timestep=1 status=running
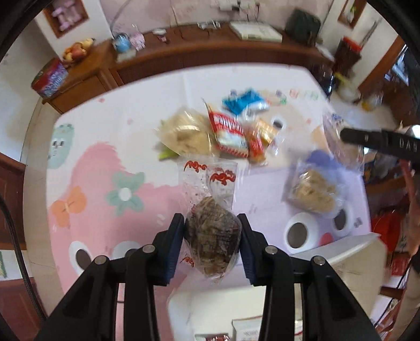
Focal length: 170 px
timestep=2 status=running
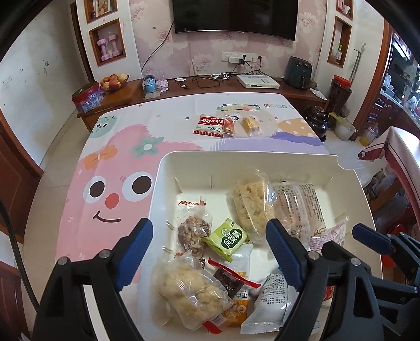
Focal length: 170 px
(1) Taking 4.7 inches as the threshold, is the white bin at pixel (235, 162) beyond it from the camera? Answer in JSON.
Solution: {"result": true}
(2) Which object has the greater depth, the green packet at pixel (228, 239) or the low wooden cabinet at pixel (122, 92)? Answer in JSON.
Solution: {"result": "low wooden cabinet"}
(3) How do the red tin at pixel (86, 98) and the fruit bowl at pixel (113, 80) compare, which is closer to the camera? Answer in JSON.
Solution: {"result": "red tin"}
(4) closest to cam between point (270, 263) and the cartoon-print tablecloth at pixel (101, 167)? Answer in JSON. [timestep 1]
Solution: {"result": "point (270, 263)"}
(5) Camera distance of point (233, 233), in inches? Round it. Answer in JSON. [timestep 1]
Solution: {"result_in": 4}
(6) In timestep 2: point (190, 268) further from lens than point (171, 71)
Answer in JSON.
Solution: {"result": false}
